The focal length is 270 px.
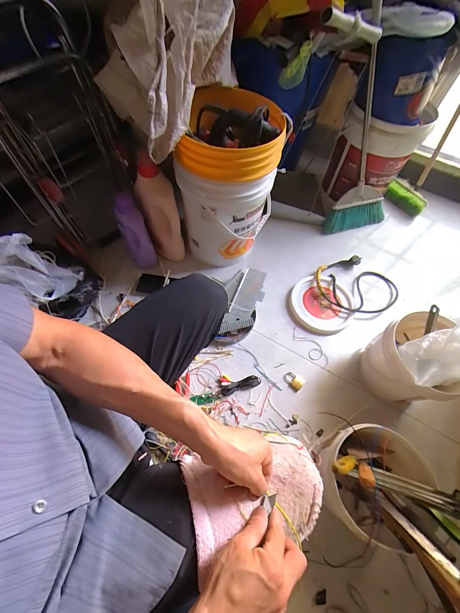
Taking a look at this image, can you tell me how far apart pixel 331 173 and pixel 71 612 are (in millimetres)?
1409

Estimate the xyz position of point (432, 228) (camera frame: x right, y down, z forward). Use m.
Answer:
(1.088, -0.420, 1.501)

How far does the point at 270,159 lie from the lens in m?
0.702

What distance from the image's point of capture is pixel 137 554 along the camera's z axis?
0.315m

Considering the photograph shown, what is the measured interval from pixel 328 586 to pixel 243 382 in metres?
0.484

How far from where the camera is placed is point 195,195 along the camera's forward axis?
781 millimetres

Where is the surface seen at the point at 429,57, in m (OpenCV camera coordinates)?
(0.566, -0.709, 0.800)

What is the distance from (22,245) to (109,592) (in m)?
0.739

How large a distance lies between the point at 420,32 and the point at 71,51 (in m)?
0.898

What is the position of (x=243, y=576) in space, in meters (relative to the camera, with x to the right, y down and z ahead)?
(0.014, 0.290, 0.290)

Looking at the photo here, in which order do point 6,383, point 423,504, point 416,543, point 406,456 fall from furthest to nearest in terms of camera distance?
point 406,456 → point 423,504 → point 416,543 → point 6,383

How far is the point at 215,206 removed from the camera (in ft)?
2.574

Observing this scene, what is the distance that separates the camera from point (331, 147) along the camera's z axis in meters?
1.164

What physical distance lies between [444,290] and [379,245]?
60.8 centimetres

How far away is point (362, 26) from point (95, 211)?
2.996ft

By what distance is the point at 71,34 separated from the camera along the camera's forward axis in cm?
68.3

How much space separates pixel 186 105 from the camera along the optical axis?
593 mm

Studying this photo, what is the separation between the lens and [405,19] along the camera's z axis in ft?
2.370

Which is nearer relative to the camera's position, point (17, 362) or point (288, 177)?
point (17, 362)

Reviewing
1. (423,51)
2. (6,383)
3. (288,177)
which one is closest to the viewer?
(6,383)

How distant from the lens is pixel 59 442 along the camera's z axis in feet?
0.902

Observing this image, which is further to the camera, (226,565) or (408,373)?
(408,373)

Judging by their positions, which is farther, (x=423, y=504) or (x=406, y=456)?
(x=406, y=456)
